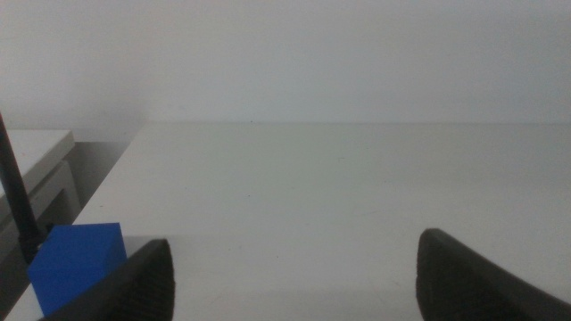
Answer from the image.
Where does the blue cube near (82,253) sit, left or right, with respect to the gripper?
left

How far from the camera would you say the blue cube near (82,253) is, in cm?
30.2 centimeters

